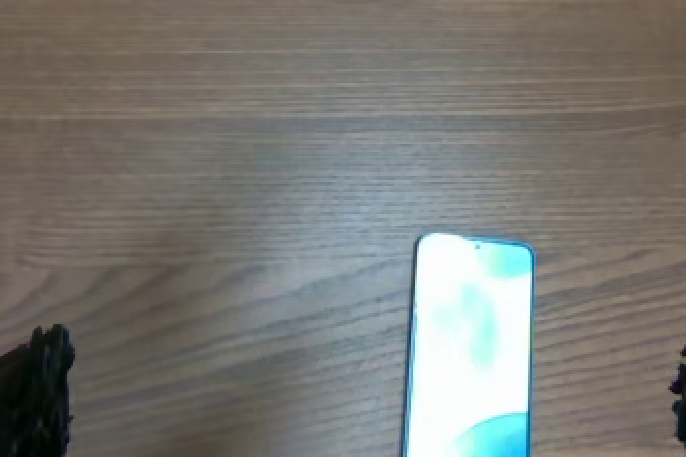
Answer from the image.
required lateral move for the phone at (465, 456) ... right
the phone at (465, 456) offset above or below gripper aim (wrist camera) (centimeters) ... down: 25.3
